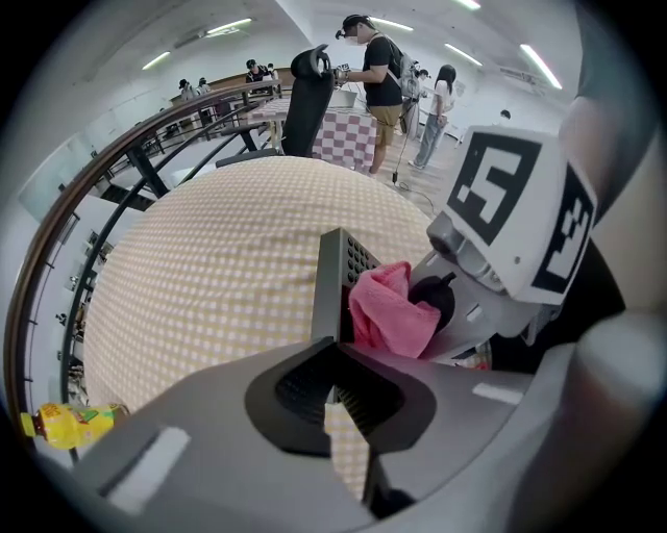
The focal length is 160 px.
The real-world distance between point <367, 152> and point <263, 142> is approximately 183.0 centimeters.
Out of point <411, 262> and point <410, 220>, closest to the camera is point <411, 262>.
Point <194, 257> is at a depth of 27.0 centimeters.
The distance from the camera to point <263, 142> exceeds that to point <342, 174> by 159.5 centimeters.
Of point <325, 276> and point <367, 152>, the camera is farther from point <367, 152>.
